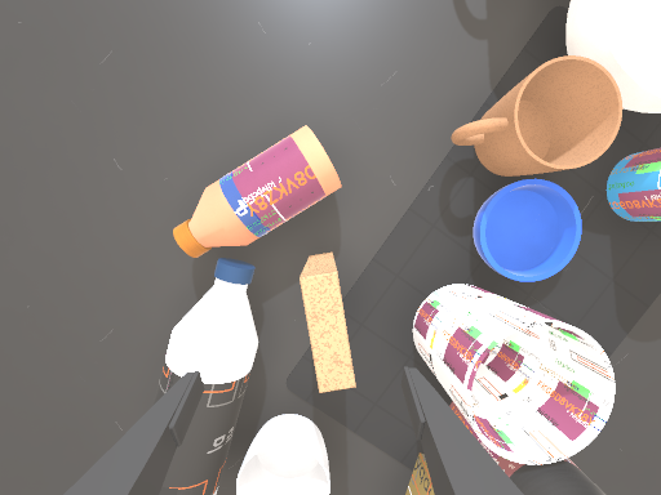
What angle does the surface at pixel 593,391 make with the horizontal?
about 90 deg

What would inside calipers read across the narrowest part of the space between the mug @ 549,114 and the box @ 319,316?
about 14cm

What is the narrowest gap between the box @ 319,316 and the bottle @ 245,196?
about 4cm

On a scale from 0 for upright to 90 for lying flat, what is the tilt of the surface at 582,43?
about 12 deg

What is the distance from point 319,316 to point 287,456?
about 21cm

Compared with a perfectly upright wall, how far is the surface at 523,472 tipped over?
about 0 deg

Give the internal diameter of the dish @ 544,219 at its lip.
about 8cm

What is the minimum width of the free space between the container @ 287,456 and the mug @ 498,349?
about 12cm

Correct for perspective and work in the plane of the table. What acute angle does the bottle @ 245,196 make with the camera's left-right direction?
about 32 deg

